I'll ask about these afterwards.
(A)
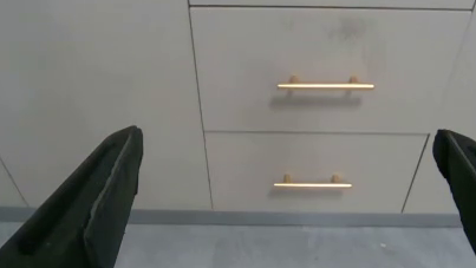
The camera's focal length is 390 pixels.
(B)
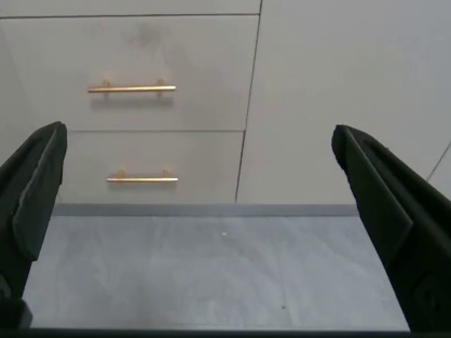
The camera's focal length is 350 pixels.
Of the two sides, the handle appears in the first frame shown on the right.
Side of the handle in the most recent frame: left.
